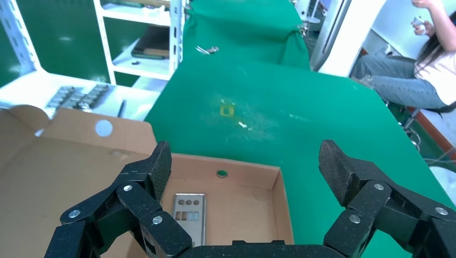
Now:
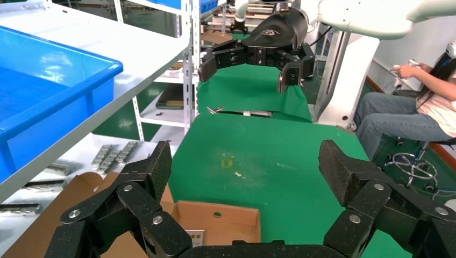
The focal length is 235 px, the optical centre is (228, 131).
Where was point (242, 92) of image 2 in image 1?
[236, 38]
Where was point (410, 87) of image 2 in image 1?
[401, 55]
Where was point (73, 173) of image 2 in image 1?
hidden
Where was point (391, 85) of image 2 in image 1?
[381, 52]
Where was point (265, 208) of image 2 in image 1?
[283, 166]
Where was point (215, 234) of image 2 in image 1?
[218, 199]
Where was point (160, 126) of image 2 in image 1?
[138, 77]
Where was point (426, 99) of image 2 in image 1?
[428, 63]
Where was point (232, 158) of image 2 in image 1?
[233, 105]
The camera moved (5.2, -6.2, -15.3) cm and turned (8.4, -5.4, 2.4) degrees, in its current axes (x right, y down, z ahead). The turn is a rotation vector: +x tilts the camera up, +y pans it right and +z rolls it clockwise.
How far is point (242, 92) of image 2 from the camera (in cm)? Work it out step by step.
Match in image 1: (236, 38)
Lens distortion: small
With the camera's turn undone = (236, 38) rotated by (-8.4, 5.4, -2.4) degrees = (254, 75)
Shift in y = 75 - 92 = -17 px
Pixels from centre = 75 - 131 = -56 px
Depth = (focal length × move down - pixels from centre × move ahead) / shift = (235 × (-6.2) - (-56) × (-15.3)) / (-17) = (-1457 - 856.8) / (-17) = -2313.8 / (-17) = 136.1 cm
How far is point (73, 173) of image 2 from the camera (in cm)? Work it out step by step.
Match in image 1: hidden, so can't triangulate
Estimated depth ≈ 76.4 cm
